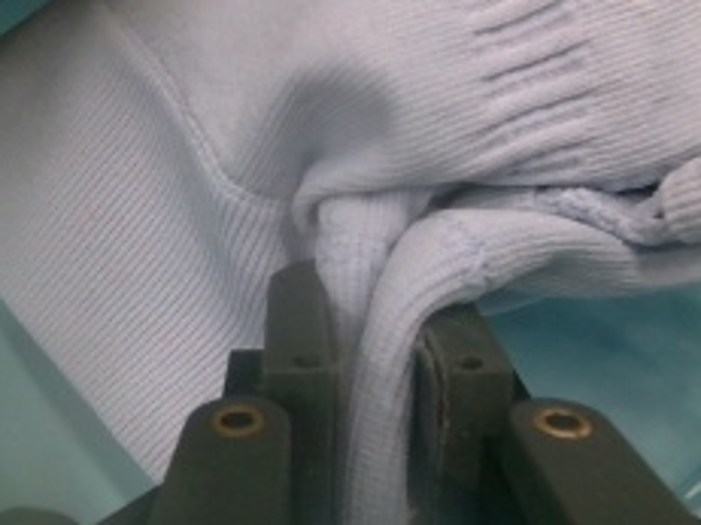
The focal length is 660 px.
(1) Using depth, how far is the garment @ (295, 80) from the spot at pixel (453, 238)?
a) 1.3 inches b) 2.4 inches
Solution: a
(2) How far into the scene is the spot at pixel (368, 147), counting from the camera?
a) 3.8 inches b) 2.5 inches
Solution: a
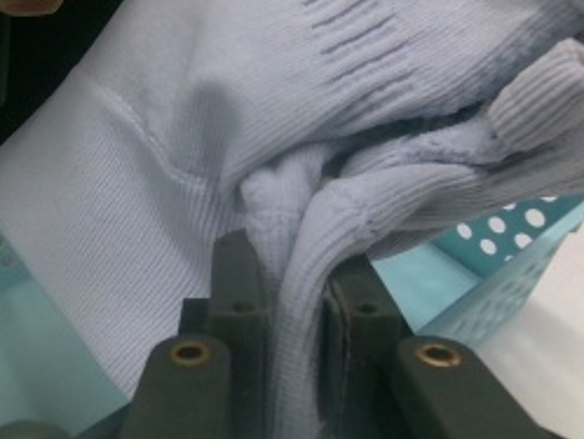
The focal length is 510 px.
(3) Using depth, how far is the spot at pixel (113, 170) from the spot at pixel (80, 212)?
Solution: 0.6 inches.
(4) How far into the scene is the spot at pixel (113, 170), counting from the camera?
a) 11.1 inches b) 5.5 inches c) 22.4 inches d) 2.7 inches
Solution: b
